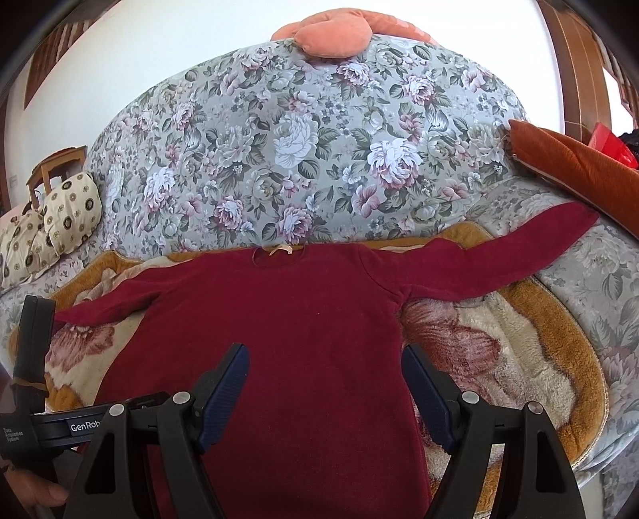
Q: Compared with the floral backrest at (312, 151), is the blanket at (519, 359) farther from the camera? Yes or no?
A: No
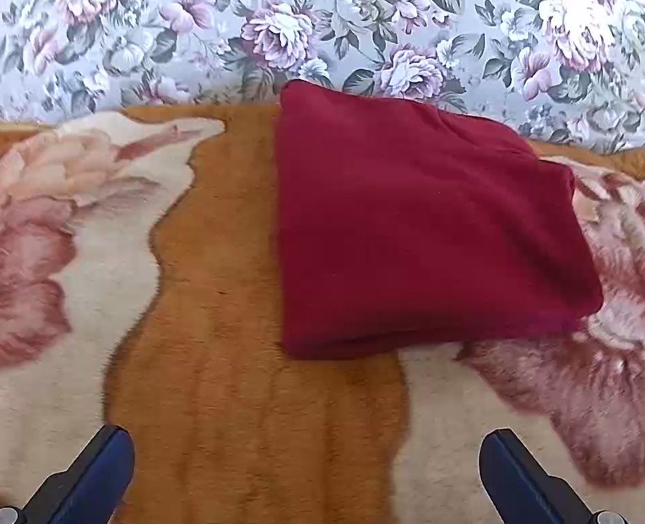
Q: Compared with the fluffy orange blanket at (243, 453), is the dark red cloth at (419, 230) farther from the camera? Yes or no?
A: Yes
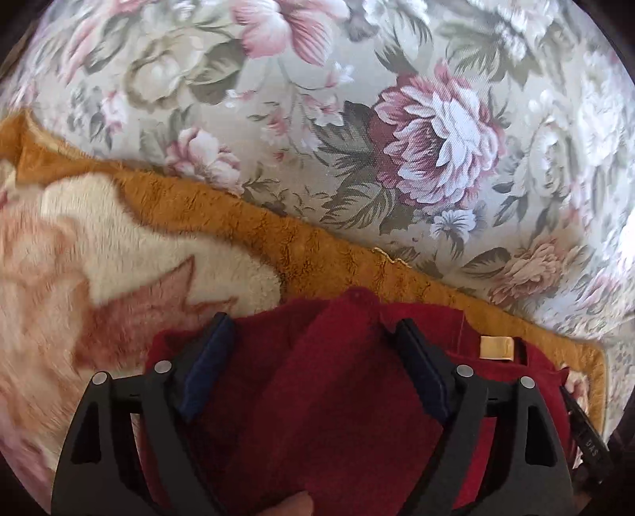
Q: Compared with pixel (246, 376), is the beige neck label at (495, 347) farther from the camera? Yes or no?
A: Yes
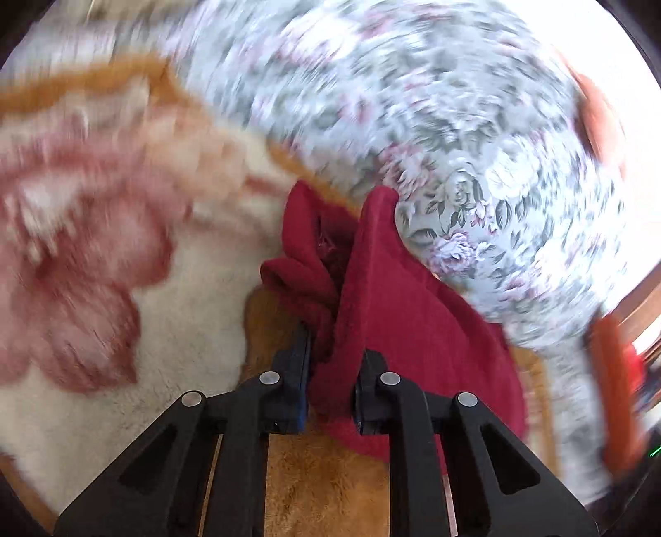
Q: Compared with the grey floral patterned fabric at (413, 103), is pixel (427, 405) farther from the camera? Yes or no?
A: No
